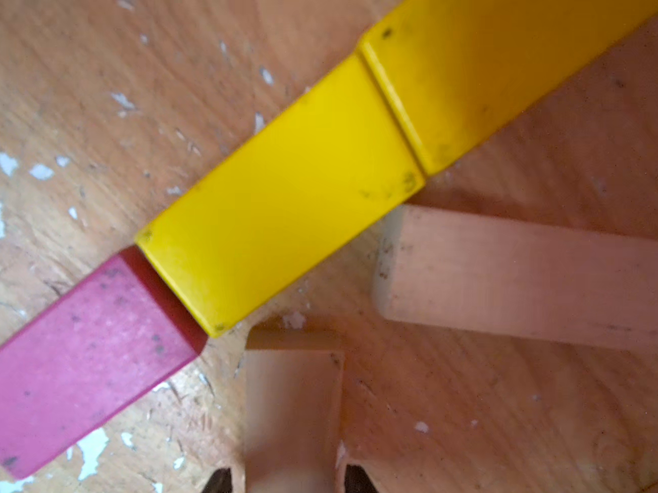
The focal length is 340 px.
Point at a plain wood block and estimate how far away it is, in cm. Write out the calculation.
Position in the image: (292, 444)
Opposite edges: (242, 458), (337, 461)
Size in pixels = √((337 − 242)² + (461 − 458)²) = 95 px
True size ≈ 2.4 cm
Distance from the camera = focal length × true size / size in pixels = 340 × 2.4 / 95 = 8.6 cm
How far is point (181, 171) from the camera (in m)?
0.08
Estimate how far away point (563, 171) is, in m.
0.08
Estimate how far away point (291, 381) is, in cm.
8.1
